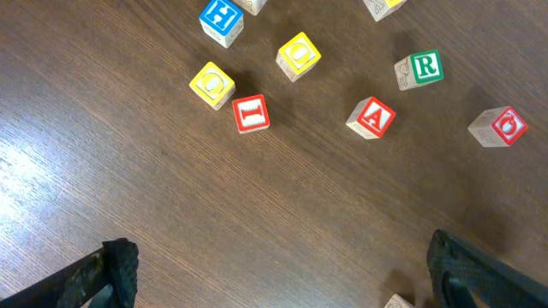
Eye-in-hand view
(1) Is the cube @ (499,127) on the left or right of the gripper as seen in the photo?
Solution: Right
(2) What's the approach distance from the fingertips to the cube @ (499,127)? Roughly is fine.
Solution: 0.19 m
